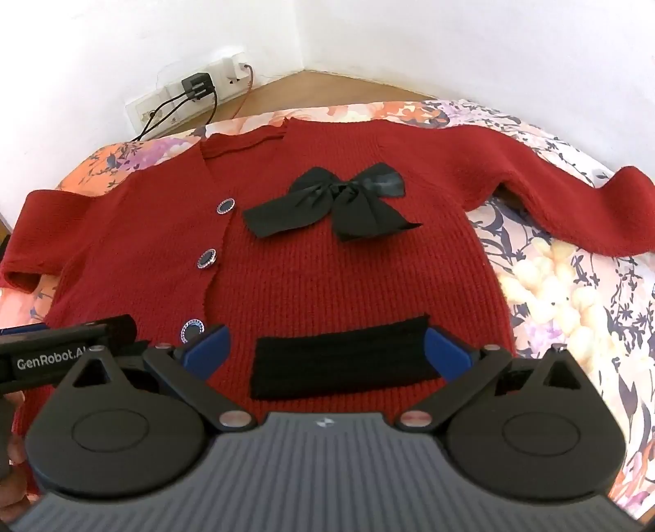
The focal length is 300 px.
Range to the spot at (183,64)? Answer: It's about 0.473 m away.
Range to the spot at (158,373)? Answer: It's about 0.068 m away.
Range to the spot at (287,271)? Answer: It's about 0.239 m away.
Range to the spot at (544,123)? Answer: It's about 0.344 m away.
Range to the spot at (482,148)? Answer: It's about 0.271 m away.
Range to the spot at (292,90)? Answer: It's about 0.567 m away.
